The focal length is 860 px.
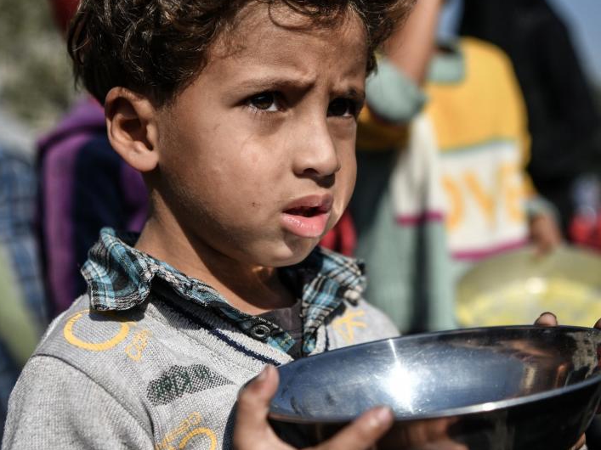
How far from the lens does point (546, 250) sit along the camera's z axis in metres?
2.64

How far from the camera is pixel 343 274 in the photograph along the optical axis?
1.42 meters

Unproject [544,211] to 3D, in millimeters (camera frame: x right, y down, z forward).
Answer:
(851, -46, 2958)

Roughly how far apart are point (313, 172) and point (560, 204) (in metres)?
3.09

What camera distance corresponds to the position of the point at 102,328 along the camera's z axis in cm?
117

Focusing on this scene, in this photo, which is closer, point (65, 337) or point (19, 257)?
point (65, 337)

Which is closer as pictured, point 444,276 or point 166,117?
point 166,117

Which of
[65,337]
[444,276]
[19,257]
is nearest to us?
[65,337]

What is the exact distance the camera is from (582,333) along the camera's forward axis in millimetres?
1094

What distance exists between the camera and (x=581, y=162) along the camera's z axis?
3784mm

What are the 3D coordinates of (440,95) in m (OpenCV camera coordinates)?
(0.45, -0.42, 2.73)

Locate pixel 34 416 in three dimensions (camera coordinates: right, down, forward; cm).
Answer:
(-33, 24, 107)

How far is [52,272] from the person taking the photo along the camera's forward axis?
2040mm

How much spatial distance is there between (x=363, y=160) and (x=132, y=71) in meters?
1.25

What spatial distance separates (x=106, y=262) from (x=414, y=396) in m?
0.47

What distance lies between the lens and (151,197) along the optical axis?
1.33m

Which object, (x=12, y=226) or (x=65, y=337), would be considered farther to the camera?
(x=12, y=226)

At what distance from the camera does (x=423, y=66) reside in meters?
2.28

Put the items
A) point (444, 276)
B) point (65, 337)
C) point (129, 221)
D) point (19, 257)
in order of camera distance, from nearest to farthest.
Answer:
point (65, 337)
point (129, 221)
point (444, 276)
point (19, 257)

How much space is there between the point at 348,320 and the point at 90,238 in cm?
73

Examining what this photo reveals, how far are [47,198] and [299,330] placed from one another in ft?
3.00

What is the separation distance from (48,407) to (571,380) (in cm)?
65

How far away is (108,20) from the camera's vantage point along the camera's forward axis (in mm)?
1264
